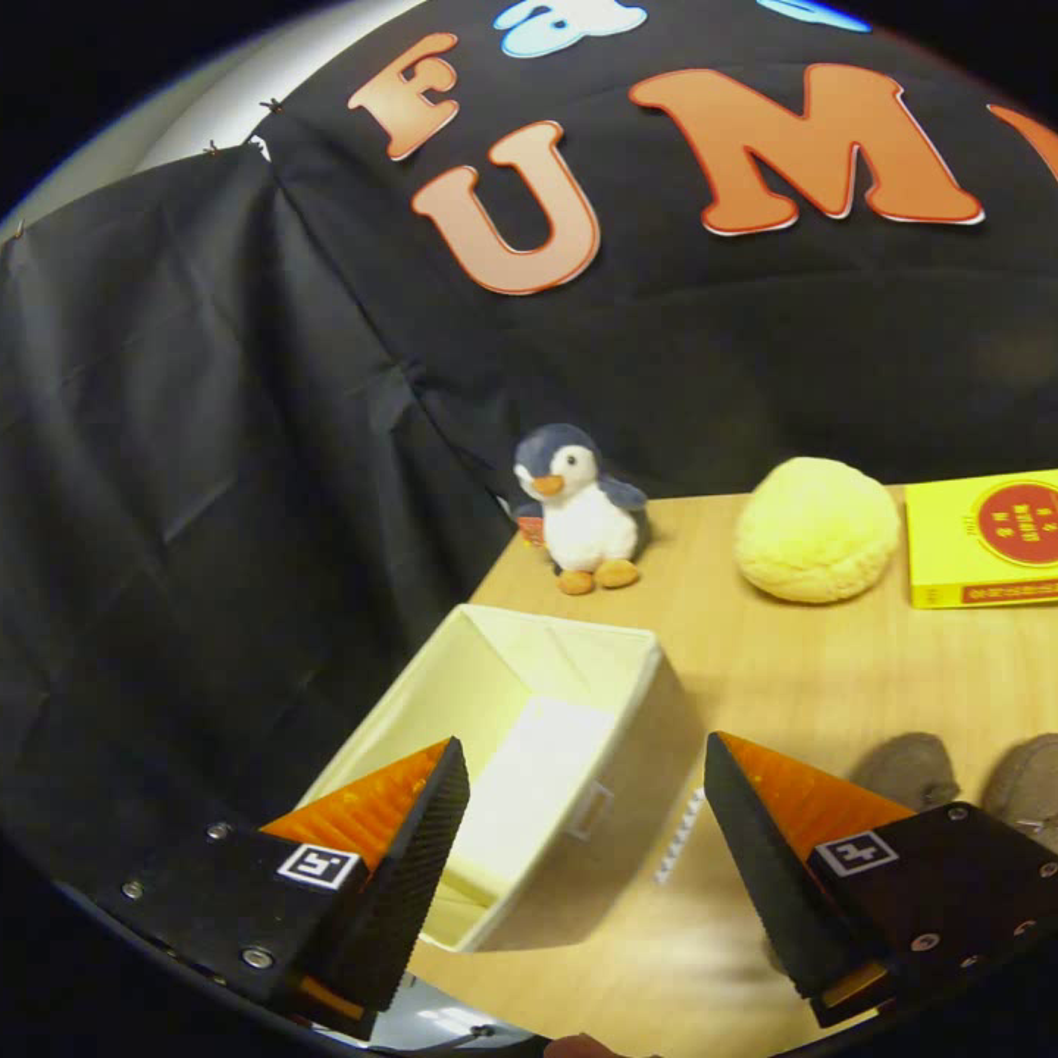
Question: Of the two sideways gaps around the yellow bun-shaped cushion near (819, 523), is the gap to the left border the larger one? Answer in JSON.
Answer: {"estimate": "yes"}

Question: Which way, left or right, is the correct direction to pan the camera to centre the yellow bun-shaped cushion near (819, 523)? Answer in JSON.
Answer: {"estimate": "right"}

